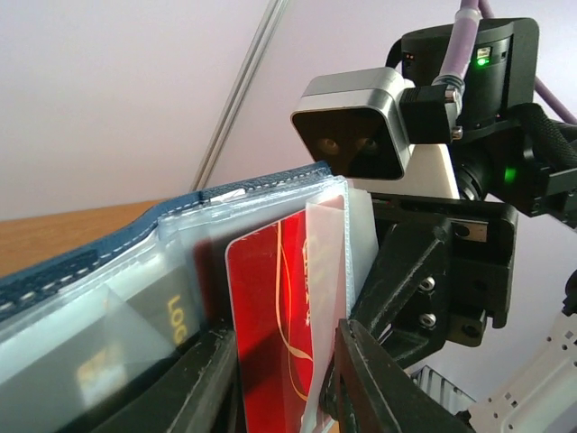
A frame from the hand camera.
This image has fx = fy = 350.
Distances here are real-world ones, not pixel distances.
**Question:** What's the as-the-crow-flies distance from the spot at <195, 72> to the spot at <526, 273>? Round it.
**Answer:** 79 cm

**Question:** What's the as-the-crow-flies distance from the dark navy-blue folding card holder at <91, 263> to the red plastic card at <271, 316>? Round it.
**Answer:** 5 cm

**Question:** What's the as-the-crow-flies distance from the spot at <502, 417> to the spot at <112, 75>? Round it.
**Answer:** 76 cm

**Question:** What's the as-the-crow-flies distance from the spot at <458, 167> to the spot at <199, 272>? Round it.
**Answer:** 18 cm

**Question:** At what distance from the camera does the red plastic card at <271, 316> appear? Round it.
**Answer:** 9 cm

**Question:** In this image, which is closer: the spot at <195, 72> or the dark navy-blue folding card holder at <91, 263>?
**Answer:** the dark navy-blue folding card holder at <91, 263>

